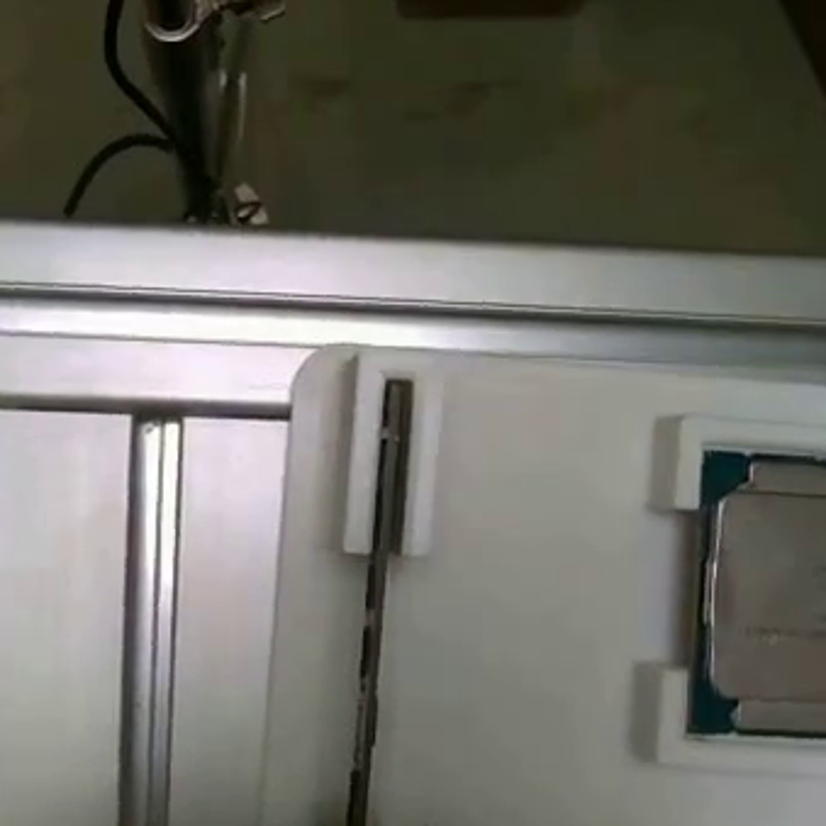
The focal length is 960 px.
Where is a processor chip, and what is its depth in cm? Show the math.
Pixel: (819, 549)
Opposite edges: (809, 734), (825, 461)
Size in the image = √((825 - 809)² + (734 - 461)²) = 273 px
Real size ≈ 5.0 cm
Depth = focal length · real size / size in the image = 960 · 5.0 / 273 = 17.6 cm
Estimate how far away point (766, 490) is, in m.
0.175
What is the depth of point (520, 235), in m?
1.057
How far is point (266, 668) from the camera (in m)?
0.189
